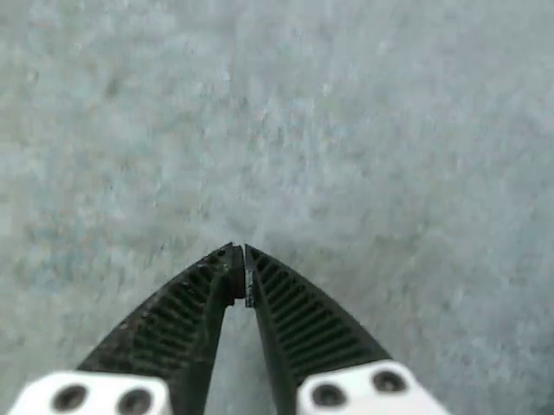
(1) Estimate how far from the lens pixel (544, 26) is.
Solution: 23.7 cm from the camera.
(2) Please tell me the depth of pixel (23, 260) as seen from the camera.
Solution: 15.2 cm or so.
(3) When you look at this picture and think about how far things are from the camera, which would you say is nearer, pixel (244, 95) or pixel (83, 349)?
Solution: Pixel (83, 349), by the look of it.
(4) What's the distance from my viewpoint to pixel (498, 80)?
Solution: Pixel (498, 80) sits about 21.6 cm away.
(5) How far into the scene is pixel (343, 214), counting from the camera?
Solution: The camera is 17.6 cm from pixel (343, 214).
(6) How far is pixel (405, 296) from me, looking through this camera?
Solution: Looks like 16.8 cm.
